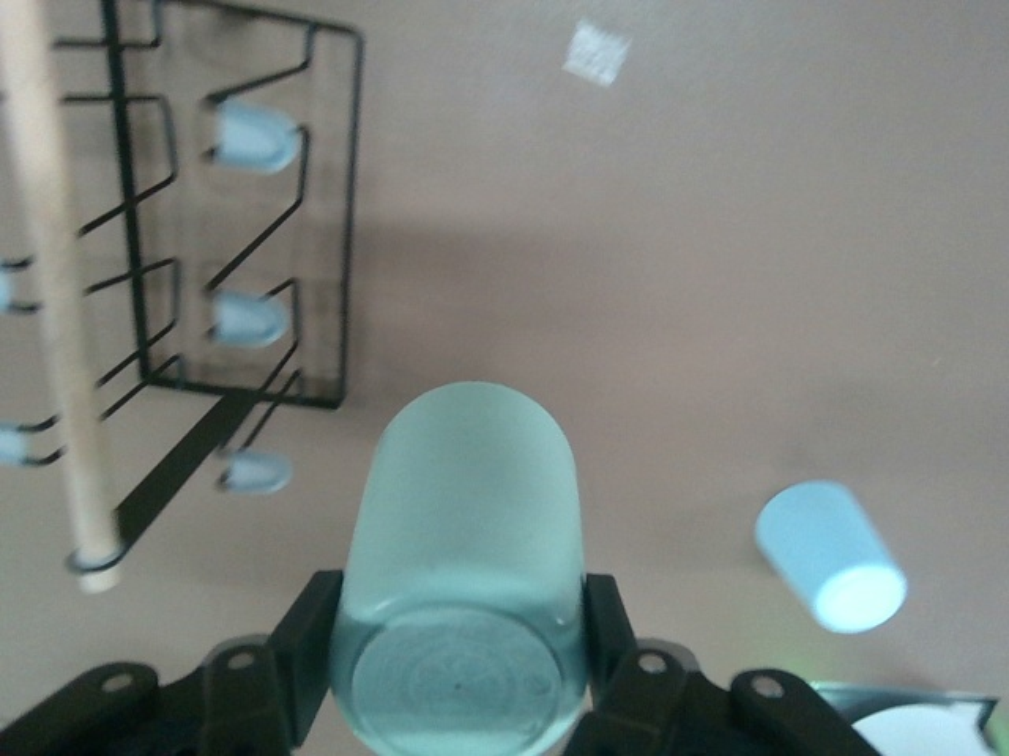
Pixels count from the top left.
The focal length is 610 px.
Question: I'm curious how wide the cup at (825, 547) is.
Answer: 2.6 inches.

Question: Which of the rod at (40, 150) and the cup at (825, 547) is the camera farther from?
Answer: The cup.

